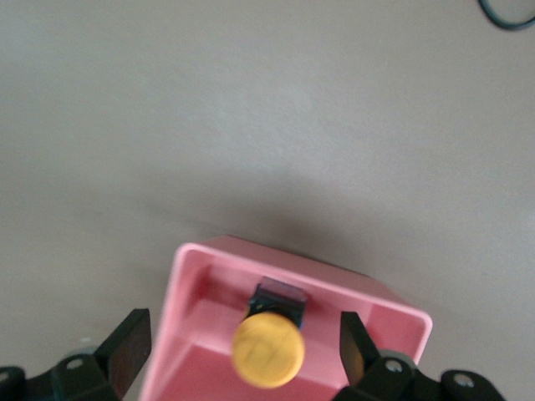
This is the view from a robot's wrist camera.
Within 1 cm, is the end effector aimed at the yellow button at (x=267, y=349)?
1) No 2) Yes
1) No
